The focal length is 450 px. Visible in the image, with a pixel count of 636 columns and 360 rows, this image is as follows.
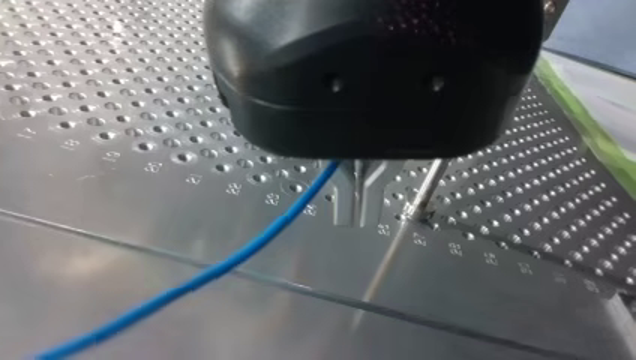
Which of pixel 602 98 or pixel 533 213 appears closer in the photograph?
pixel 533 213

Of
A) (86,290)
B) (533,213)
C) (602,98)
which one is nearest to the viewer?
(86,290)

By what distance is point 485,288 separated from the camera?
0.22 meters

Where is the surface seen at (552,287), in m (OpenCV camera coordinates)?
(0.120, 0.049, 0.239)

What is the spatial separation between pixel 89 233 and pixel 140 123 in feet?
0.30

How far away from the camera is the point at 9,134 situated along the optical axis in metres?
0.21

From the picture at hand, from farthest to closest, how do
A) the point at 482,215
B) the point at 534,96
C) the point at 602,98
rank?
the point at 602,98, the point at 534,96, the point at 482,215

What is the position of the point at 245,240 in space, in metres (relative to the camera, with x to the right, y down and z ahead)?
(-0.035, 0.021, 0.202)

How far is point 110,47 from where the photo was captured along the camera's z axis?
0.32 meters

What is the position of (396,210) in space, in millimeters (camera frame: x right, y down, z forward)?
(41, 9, 255)

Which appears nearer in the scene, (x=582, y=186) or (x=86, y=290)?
(x=86, y=290)

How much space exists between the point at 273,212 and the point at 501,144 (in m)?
0.23

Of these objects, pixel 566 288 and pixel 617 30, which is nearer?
pixel 566 288

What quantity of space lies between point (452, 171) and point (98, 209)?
22.0 cm

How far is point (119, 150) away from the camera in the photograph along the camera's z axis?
0.23 meters

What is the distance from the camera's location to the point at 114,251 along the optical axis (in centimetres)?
17.7

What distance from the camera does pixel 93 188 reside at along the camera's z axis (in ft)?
0.66

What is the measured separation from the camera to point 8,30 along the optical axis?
29.3cm

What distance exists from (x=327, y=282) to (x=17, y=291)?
0.11 m

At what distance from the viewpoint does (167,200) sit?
0.21 meters

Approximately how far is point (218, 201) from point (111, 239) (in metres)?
0.05

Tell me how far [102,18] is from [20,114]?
6.23 inches

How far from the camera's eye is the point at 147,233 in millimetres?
189
